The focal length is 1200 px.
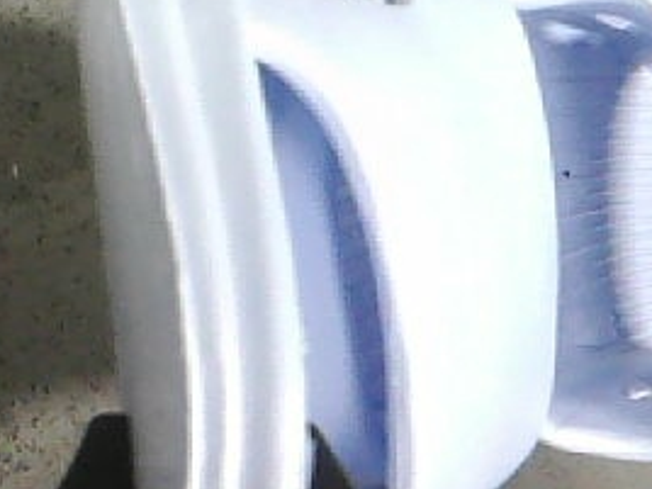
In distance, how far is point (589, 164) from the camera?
0.288m

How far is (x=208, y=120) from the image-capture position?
0.104 m

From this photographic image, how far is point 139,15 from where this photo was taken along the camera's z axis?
10.8cm

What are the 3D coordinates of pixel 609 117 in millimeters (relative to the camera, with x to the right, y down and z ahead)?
(67, -30, 291)

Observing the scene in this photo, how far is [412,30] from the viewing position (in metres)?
0.164

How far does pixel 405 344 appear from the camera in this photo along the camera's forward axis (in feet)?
0.478

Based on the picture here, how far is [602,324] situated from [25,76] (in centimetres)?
17.6

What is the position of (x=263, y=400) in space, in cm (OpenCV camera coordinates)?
(-0.5, 1.3, 9.8)

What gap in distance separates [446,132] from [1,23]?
216mm

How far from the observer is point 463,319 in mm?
160

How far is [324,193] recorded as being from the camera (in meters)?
0.146

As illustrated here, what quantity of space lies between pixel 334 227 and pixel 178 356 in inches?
2.11

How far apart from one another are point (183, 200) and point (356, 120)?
0.048m

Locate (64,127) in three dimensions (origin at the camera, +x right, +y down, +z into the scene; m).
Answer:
(-0.078, -0.035, 0.353)

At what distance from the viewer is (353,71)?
0.147m

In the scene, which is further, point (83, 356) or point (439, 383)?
point (83, 356)

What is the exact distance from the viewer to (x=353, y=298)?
14.8 centimetres

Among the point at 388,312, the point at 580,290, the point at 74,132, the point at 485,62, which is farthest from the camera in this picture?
the point at 74,132

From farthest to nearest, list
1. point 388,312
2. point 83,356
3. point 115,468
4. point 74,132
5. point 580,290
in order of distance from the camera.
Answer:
1. point 74,132
2. point 83,356
3. point 580,290
4. point 388,312
5. point 115,468

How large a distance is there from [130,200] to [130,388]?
0.016 m

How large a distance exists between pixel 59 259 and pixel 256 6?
211 millimetres

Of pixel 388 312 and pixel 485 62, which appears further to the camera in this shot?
pixel 485 62

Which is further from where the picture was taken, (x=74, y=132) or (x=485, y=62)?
(x=74, y=132)
